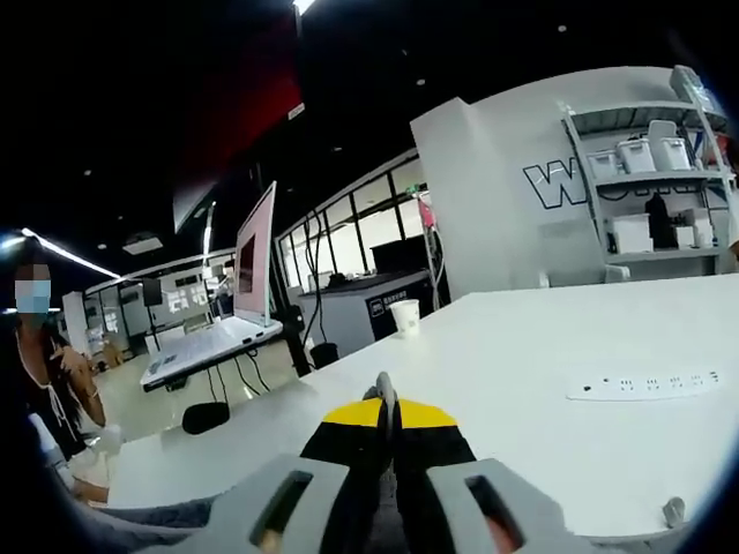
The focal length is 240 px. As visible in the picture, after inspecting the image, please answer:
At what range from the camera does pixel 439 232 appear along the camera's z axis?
8.444 ft

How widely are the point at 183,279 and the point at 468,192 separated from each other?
20.275ft

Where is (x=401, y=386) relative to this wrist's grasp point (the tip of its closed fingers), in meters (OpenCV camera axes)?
(0.016, 0.098, 0.235)

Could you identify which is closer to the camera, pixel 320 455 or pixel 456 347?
pixel 320 455

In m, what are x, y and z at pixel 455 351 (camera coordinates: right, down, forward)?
(0.138, 0.121, 0.447)

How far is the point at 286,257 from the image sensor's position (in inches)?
213.13

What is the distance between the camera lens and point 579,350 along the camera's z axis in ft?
0.965

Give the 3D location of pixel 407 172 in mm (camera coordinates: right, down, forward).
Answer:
(355, -1800, 3450)

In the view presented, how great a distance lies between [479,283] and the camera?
241.9cm

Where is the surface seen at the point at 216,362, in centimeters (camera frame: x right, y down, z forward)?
(-24.9, 11.0, 28.8)

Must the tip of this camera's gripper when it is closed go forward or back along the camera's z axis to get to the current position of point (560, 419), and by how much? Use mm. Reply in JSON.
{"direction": "forward", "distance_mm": 55}

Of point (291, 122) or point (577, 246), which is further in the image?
point (577, 246)

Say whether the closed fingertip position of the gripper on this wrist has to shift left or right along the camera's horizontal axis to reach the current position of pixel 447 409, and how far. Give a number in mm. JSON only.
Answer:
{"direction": "right", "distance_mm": 69}

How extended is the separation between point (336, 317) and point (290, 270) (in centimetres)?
355.8

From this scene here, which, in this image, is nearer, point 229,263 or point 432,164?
point 432,164

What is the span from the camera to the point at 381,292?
7.284 ft

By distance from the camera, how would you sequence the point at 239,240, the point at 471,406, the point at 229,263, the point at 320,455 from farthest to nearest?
the point at 229,263
the point at 239,240
the point at 471,406
the point at 320,455

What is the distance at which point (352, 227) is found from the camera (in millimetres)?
4524

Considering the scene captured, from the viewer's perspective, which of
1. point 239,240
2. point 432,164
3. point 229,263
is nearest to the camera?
point 239,240

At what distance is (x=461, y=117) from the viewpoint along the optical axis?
6.521ft

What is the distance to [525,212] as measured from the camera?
81.25 inches

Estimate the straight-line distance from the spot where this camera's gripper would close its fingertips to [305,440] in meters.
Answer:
0.219

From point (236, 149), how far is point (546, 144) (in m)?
2.589

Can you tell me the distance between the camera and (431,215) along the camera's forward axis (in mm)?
2526

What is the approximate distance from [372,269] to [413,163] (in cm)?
201.0

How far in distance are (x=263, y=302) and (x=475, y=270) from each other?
2372 mm

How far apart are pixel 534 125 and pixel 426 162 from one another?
130.5 cm
